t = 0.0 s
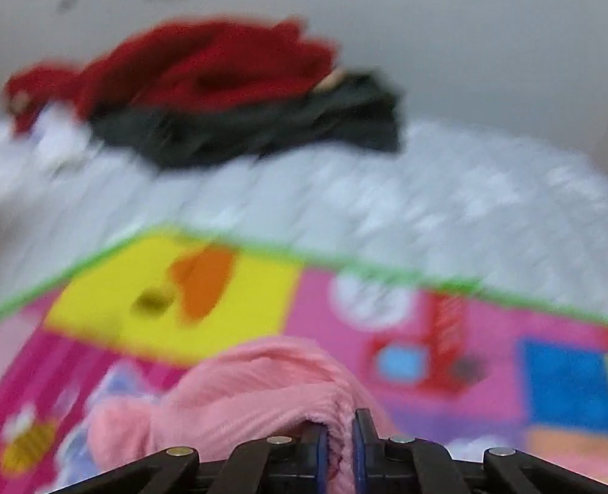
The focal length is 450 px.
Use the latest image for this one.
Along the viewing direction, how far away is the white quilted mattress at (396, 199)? 57.0cm
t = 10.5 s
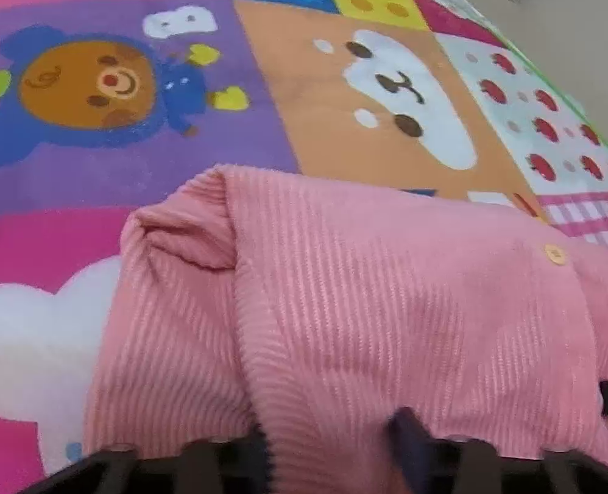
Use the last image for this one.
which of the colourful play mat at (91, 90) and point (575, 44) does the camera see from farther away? Point (575, 44)
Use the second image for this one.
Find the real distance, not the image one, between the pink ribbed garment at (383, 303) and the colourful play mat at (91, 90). 19.4cm
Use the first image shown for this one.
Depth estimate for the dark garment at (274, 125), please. 66.8cm
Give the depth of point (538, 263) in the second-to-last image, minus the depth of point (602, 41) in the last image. -70.5cm
